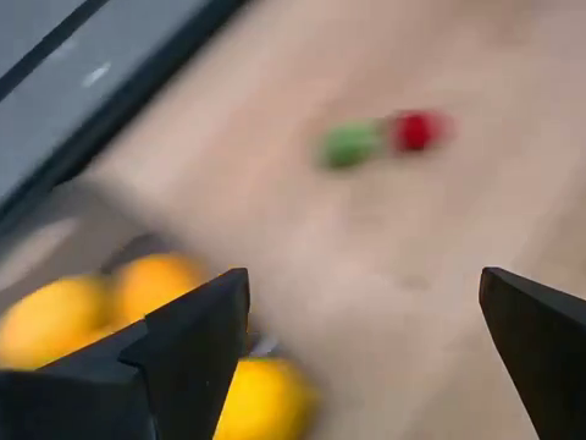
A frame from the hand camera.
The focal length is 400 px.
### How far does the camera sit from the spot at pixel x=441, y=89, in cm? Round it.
Estimated at 30 cm.

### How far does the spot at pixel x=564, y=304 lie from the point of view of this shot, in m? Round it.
Somewhere near 0.08 m.

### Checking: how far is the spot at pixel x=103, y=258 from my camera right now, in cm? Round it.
It's roughly 30 cm from the lens.

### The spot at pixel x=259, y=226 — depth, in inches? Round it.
Estimated at 12 in.

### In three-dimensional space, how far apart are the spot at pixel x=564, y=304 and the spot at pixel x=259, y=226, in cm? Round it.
23 cm

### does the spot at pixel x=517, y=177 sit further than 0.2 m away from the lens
Yes.

